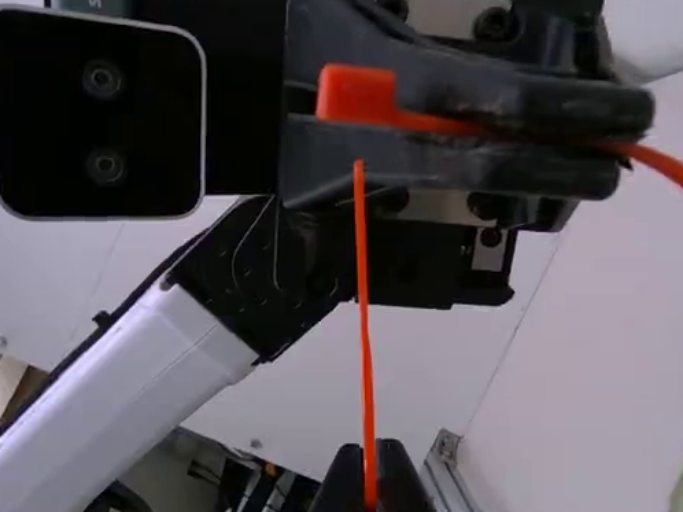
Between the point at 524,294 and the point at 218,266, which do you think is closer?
the point at 218,266

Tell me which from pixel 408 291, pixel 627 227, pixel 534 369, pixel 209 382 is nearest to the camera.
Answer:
pixel 408 291

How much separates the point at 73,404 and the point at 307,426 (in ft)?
1.968

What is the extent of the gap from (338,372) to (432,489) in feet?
0.724

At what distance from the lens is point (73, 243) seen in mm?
774

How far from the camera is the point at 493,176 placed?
2.14 inches

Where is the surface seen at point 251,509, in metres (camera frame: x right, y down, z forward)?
(-0.277, 0.785, 1.649)

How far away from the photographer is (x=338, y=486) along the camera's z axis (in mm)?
73

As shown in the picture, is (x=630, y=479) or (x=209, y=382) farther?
(x=630, y=479)

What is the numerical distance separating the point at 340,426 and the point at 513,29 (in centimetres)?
78.0

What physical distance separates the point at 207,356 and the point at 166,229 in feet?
1.923

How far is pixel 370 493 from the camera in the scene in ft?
0.237

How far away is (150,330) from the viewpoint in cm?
23.7

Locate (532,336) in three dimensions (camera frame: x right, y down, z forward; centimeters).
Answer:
(28.0, 11.8, 76.7)

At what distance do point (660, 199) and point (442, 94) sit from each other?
687 millimetres

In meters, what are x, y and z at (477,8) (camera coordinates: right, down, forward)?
(0.028, -0.050, 0.109)

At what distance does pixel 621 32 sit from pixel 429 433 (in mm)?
655

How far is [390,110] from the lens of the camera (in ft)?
0.197

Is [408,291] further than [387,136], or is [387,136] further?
[408,291]

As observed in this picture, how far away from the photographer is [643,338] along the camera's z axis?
1.804 ft

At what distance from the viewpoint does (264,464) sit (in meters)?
1.681

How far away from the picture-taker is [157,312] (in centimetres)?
23.3

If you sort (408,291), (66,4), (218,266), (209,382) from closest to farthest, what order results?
(66,4), (408,291), (218,266), (209,382)
